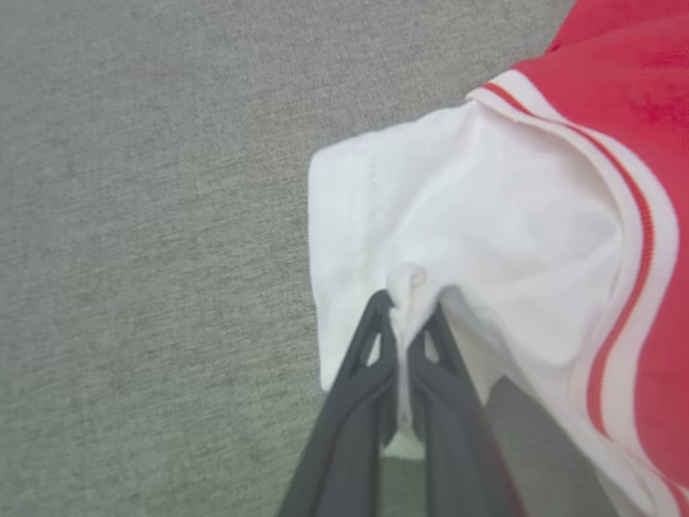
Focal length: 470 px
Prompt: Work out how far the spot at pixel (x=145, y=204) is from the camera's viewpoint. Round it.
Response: About 0.17 metres.

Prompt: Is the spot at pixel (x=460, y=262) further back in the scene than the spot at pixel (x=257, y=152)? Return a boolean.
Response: false

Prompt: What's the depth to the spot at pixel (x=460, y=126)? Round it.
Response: Roughly 0.14 metres from the viewpoint.

